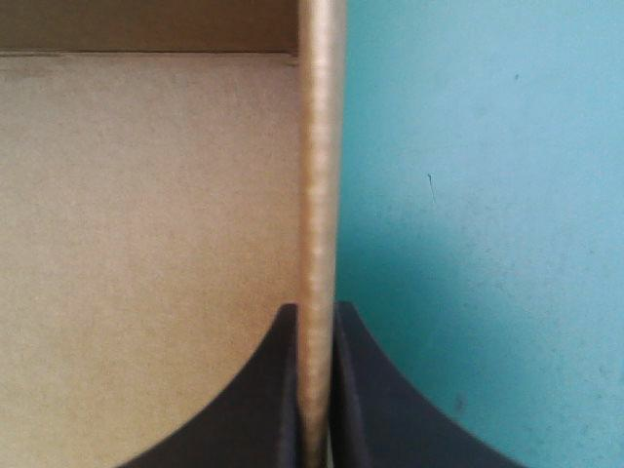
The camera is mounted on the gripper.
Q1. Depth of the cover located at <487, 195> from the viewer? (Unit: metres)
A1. 0.320 m

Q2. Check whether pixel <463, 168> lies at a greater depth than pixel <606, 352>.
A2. yes

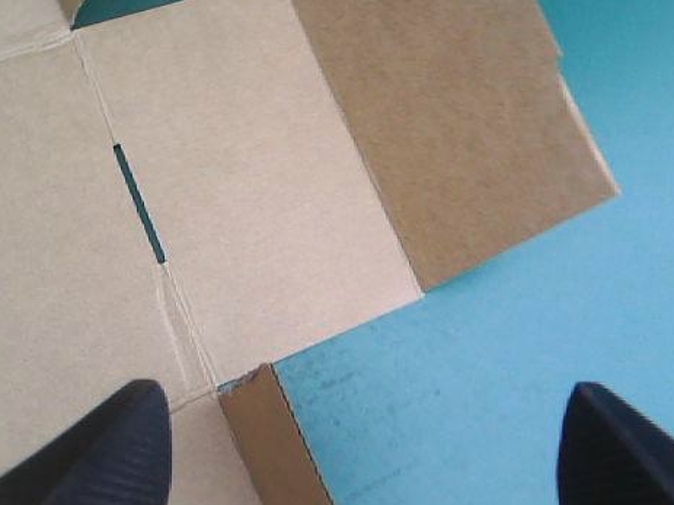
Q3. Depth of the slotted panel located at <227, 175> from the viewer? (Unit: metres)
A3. 0.334 m

